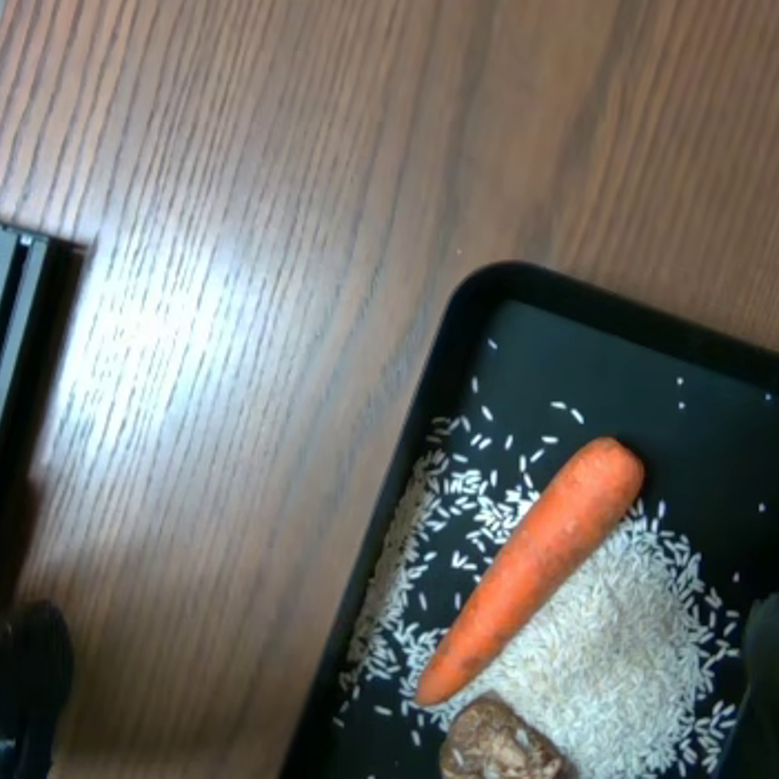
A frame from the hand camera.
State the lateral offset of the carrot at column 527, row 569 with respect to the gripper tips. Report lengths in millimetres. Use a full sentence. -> The lateral shift required before the jaws line up with the carrot at column 527, row 569 is 47 millimetres right.
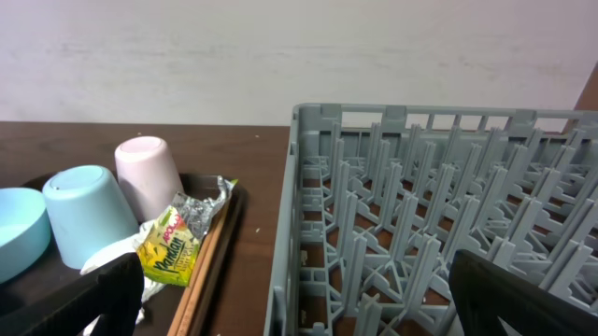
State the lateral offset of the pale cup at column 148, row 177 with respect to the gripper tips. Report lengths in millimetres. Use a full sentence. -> The lateral shift required before the jaws line up with the pale cup at column 148, row 177 is 165 millimetres left.
